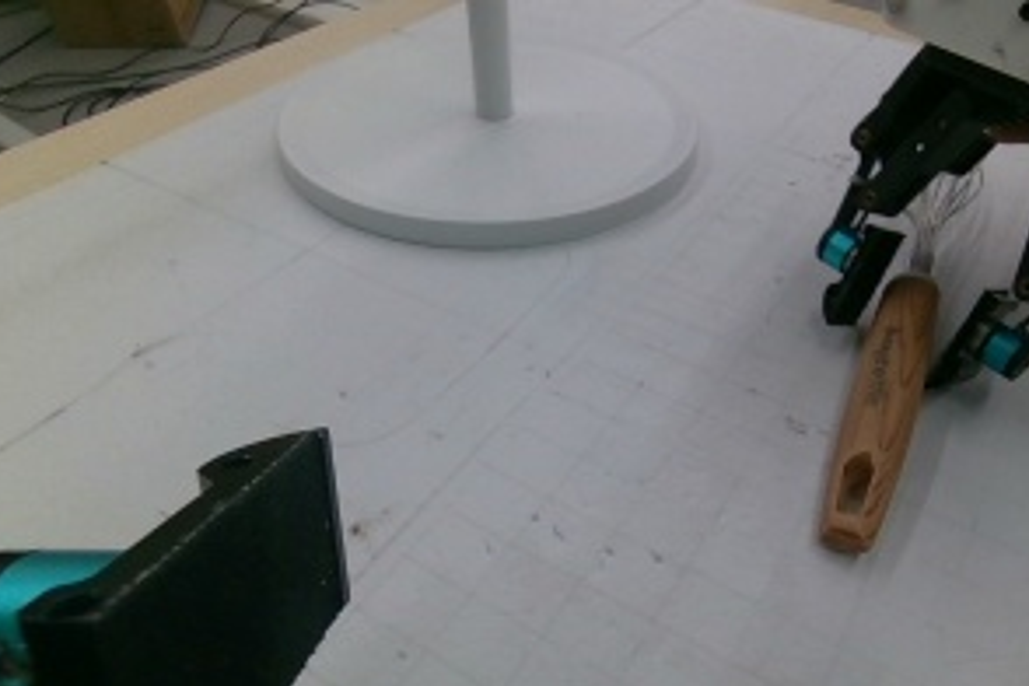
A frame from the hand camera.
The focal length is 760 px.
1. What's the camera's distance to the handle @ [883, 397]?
~0.249 meters
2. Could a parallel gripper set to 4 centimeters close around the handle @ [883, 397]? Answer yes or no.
yes
